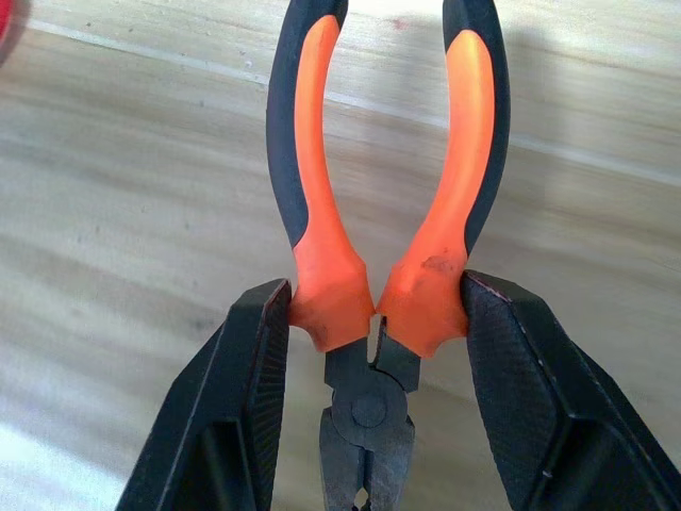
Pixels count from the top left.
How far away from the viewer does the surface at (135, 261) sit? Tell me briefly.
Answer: The range from the camera to the surface at (135, 261) is 5.5 inches.
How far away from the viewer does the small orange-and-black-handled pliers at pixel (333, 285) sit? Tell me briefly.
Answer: The range from the camera to the small orange-and-black-handled pliers at pixel (333, 285) is 3.5 inches.
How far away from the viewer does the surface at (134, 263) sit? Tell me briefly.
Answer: The range from the camera to the surface at (134, 263) is 5.5 inches.
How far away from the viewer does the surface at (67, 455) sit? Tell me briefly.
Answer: The range from the camera to the surface at (67, 455) is 5.1 inches.
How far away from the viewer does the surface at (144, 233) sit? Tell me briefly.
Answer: The range from the camera to the surface at (144, 233) is 5.6 inches.
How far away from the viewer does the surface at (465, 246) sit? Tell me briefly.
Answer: The range from the camera to the surface at (465, 246) is 3.5 inches.
